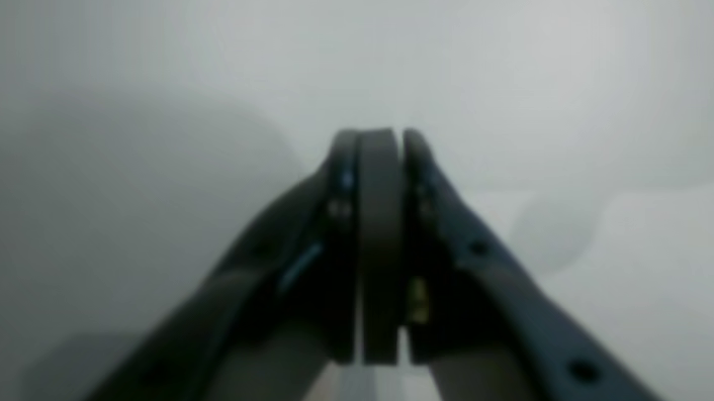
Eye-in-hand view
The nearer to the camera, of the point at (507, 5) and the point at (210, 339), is the point at (210, 339).
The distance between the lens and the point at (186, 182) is 14.2 cm.
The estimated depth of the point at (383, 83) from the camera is 13.8 cm.
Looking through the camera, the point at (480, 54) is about 13.6 cm away.
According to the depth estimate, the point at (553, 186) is 13.4 cm from the camera.
